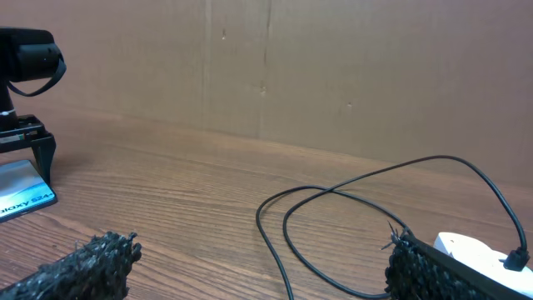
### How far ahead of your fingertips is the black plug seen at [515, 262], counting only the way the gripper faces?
About 4.9 in, forward only.

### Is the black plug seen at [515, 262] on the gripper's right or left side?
Right, I think.

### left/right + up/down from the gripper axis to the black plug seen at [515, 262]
Move the gripper 9.7 in to the right and 5.6 in down.

